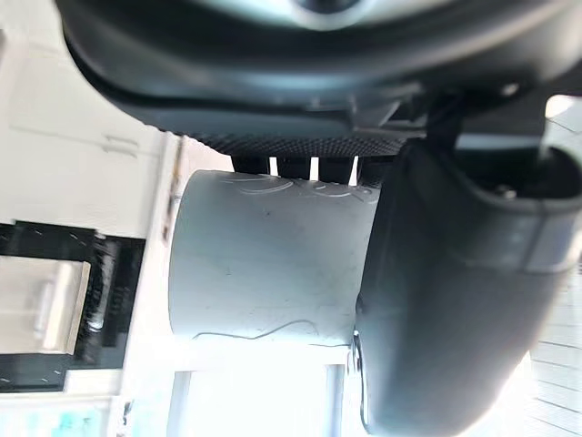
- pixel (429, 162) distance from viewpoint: 4.6 cm
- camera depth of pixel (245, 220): 8.7 cm
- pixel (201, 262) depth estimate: 8.3 cm
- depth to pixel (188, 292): 8.4 cm
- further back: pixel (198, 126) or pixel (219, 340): Pixel (219, 340)
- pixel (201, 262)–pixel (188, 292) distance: 1.0 cm
